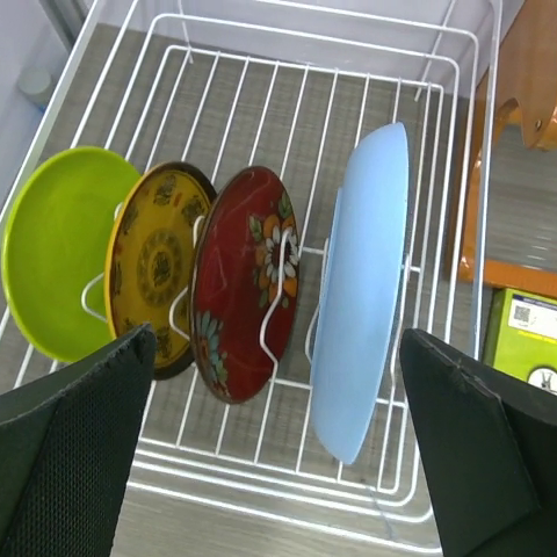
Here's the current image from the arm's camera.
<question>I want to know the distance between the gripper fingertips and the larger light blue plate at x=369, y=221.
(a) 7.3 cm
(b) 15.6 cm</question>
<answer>(a) 7.3 cm</answer>
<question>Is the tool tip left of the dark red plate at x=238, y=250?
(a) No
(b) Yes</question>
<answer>(a) No</answer>
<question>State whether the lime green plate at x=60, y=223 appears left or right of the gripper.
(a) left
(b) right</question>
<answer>(a) left</answer>
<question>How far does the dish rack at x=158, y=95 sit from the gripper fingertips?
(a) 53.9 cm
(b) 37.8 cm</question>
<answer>(b) 37.8 cm</answer>
